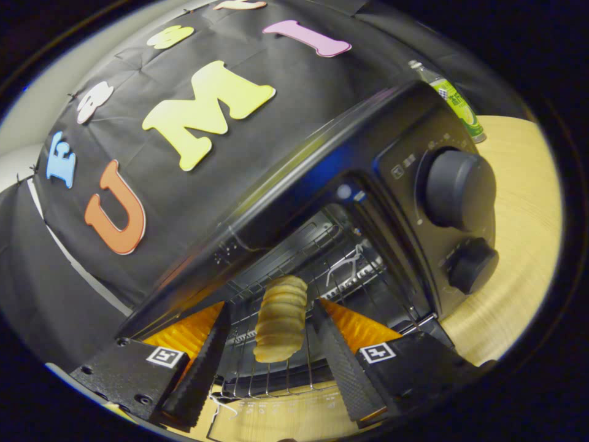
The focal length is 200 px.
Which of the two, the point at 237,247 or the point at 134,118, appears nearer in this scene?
the point at 237,247

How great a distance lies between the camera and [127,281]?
1.710 ft

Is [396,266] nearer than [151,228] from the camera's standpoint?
Yes

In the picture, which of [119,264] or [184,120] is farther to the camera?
[119,264]

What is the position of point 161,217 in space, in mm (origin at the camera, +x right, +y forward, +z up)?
(-374, 482, 17)

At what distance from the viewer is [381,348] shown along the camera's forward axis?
6.3 centimetres

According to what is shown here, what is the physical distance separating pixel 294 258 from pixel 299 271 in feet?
0.08

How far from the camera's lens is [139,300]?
21.48 inches

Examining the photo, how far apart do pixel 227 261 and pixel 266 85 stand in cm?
56.1

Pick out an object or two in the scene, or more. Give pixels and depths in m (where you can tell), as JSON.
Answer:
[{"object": "door", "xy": [278, 417]}, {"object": "oven", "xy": [302, 202], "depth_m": 0.059}, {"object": "bottle", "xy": [453, 98]}, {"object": "rack", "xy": [265, 374]}, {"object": "table", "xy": [517, 245]}, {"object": "bread", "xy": [281, 319]}]

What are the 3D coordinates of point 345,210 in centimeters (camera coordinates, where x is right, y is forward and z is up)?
(1.6, 6.3, 0.4)

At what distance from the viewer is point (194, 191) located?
1.548 ft

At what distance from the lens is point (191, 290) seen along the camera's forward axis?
0.07 meters

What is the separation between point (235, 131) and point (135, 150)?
0.35 metres

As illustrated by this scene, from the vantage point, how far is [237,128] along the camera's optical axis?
44.2cm

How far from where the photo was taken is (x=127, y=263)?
1.661 ft

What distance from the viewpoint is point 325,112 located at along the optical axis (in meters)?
0.42

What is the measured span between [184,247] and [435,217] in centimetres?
57.1
